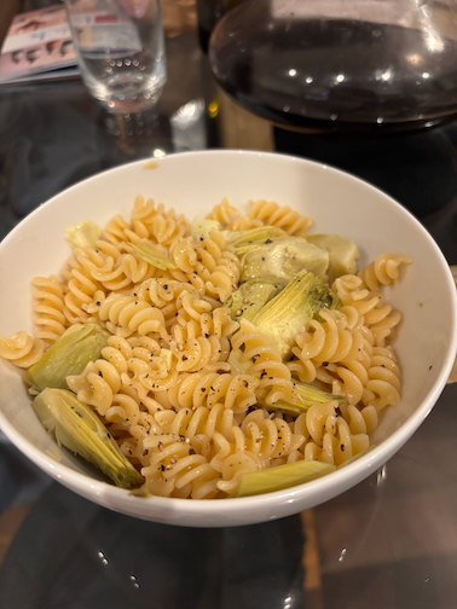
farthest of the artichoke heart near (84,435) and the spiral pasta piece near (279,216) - The spiral pasta piece
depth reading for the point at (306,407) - 30.1 cm
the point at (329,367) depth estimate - 31.8 cm
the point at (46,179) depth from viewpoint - 46.8 cm
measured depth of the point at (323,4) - 40.5 cm
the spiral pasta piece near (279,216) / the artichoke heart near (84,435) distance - 16.5 cm
